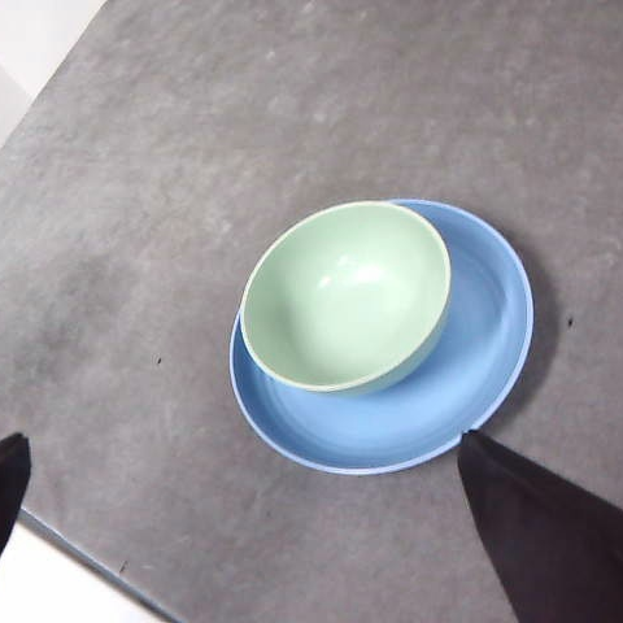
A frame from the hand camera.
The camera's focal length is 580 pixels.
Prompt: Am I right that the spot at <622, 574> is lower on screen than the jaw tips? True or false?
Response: true

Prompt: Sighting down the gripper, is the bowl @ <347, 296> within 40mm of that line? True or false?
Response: false

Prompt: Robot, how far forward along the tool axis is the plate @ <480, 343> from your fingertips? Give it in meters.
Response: about 0.223m

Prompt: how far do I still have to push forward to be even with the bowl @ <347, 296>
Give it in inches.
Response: about 11.4in

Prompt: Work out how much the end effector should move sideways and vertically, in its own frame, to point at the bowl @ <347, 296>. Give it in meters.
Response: right by 0.074m and down by 0.071m

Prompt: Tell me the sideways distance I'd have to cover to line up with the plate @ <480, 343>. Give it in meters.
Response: right by 0.144m

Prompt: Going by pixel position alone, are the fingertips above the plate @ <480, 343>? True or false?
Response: false

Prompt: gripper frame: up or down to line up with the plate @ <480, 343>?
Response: down

